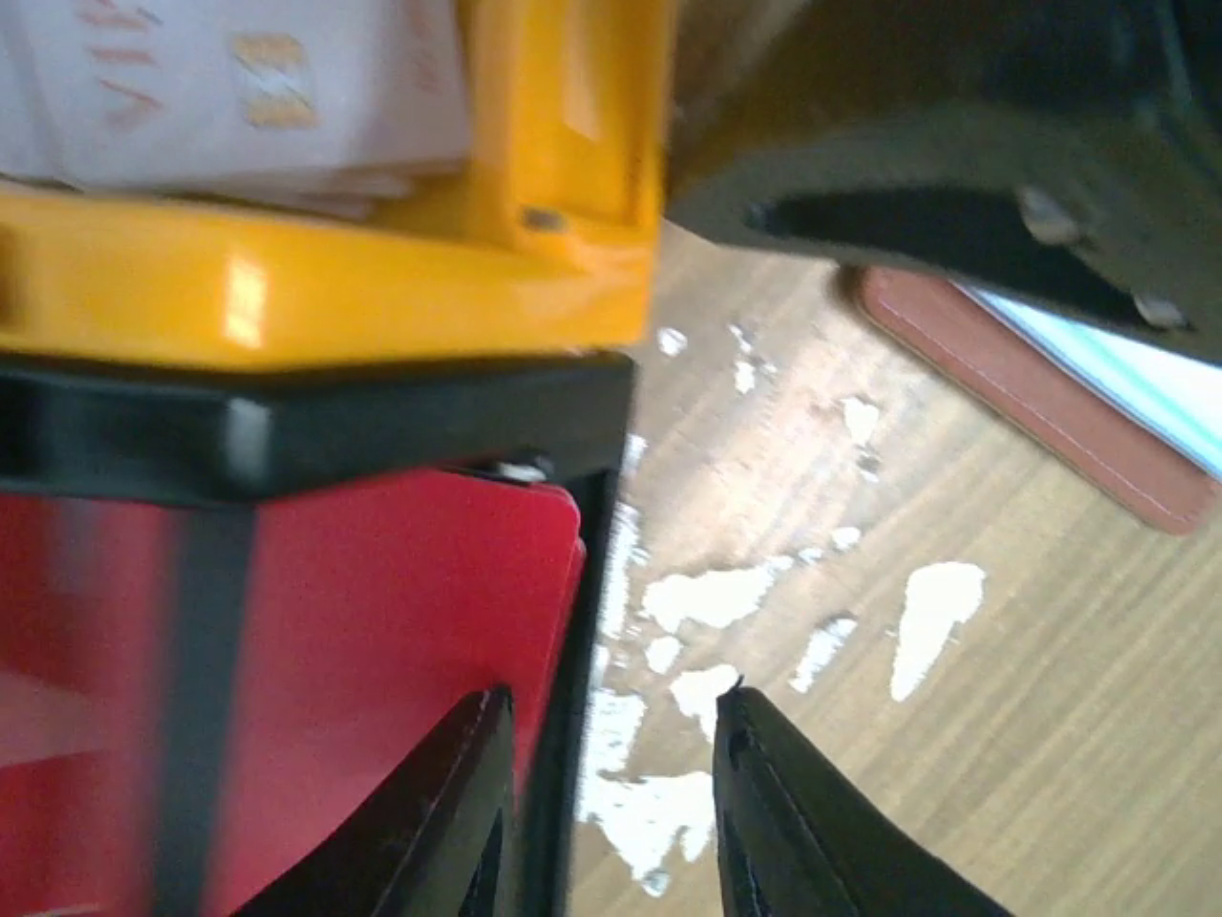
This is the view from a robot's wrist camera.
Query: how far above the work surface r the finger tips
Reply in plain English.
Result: The tips are 5.2 centimetres up.
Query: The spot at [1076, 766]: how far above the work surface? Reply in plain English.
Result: It's 0.0 centimetres up.
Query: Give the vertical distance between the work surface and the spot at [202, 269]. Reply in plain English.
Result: It's 7.9 centimetres up.
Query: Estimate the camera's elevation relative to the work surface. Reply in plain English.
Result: It's 13.4 centimetres up.
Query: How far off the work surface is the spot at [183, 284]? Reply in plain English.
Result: It's 7.9 centimetres up.
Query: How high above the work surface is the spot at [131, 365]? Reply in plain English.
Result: It's 7.9 centimetres up.
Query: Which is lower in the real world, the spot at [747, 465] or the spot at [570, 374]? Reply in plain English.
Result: The spot at [747, 465] is lower.
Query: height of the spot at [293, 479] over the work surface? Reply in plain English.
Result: It's 7.6 centimetres up.
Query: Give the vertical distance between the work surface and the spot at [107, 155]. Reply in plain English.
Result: It's 2.1 centimetres up.
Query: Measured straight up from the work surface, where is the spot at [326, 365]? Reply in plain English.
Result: It's 7.3 centimetres up.
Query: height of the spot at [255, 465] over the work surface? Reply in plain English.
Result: Its height is 7.8 centimetres.
